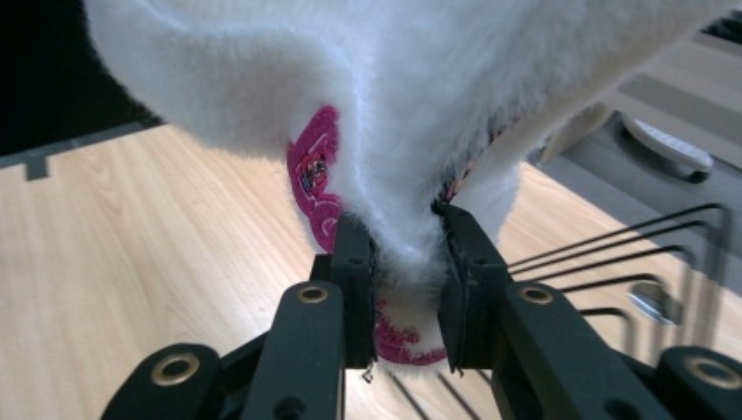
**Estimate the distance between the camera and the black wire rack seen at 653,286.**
Around 397 millimetres.

